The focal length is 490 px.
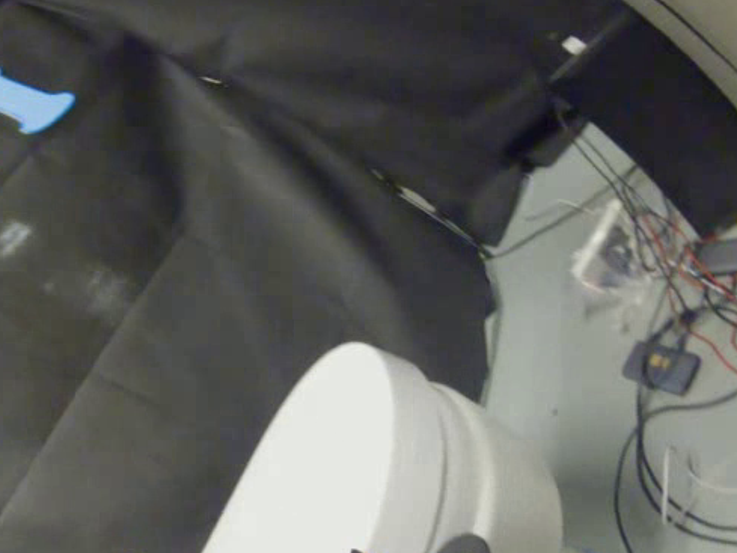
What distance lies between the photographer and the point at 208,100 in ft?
2.957

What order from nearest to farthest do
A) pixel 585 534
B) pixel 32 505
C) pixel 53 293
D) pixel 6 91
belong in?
pixel 585 534, pixel 32 505, pixel 53 293, pixel 6 91

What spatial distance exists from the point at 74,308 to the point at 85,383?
0.450 feet

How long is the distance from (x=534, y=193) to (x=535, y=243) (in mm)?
156

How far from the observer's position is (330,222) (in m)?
0.890

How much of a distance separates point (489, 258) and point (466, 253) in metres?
0.072

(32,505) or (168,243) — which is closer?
(32,505)

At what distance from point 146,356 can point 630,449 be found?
2.181 feet

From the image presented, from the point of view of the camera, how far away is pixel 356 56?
89.0 cm

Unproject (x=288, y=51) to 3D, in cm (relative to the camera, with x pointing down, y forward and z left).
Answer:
(-52.7, 89.5, 12.6)

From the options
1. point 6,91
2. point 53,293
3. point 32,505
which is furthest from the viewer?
point 6,91

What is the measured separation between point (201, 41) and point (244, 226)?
1.605 ft

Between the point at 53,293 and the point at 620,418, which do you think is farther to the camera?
the point at 53,293

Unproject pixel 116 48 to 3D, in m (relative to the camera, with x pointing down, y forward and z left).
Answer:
(-0.600, 0.863, 0.483)

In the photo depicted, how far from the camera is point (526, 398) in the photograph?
68.5cm

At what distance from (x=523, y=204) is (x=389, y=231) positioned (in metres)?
0.337

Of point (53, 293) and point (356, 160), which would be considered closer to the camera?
point (53, 293)

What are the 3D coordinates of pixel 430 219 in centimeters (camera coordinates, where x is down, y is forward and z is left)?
(-13.5, 99.4, -12.7)

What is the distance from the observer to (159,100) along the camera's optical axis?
885 millimetres

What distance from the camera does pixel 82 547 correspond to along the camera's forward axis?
49.0 cm

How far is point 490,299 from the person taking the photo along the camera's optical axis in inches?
38.71

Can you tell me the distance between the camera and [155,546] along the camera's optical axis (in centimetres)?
54.1

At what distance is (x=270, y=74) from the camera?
3.026ft
